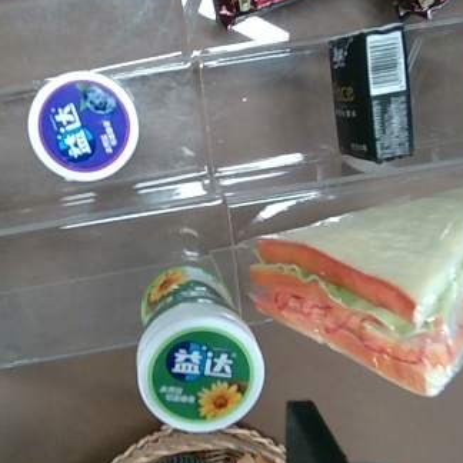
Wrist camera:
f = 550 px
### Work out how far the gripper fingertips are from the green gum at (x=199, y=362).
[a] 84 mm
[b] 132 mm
a

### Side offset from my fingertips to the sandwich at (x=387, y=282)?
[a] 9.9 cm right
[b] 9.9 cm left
a

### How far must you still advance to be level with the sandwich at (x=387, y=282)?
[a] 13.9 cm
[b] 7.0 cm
b

